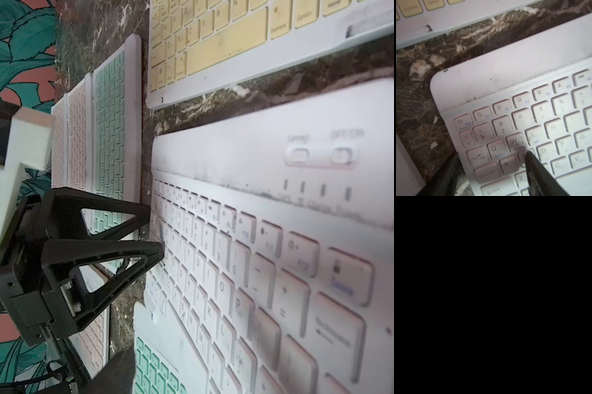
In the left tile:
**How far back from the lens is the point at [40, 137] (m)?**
That's 0.187 m.

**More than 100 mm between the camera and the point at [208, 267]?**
yep

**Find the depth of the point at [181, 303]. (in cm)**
Depth: 20.2 cm.

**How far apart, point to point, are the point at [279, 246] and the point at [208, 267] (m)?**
Best guess: 0.062 m.

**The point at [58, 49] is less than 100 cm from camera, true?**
yep

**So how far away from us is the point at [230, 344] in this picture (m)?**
Maybe 0.141 m.

